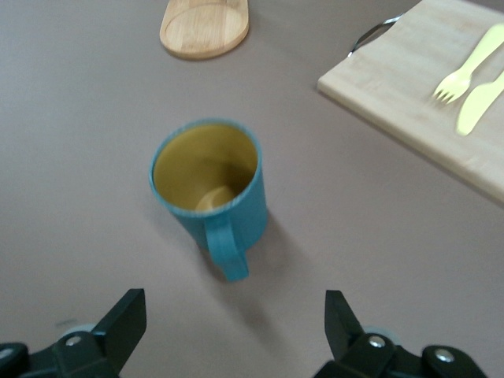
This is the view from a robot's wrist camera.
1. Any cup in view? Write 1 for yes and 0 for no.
1
